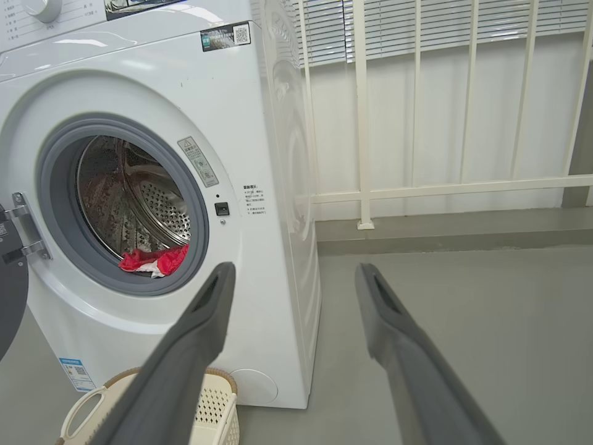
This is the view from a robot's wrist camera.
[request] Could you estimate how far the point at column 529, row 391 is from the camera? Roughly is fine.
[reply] It's roughly 25 in from the lens.
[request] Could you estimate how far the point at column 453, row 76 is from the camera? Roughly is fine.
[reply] It's roughly 53 in from the lens.
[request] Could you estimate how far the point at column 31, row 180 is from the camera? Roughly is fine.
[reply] It's roughly 21 in from the lens.
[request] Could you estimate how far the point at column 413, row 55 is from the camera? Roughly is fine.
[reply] It's roughly 53 in from the lens.
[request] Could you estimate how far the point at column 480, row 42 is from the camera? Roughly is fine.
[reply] It's roughly 49 in from the lens.
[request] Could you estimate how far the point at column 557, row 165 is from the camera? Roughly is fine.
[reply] It's roughly 53 in from the lens.
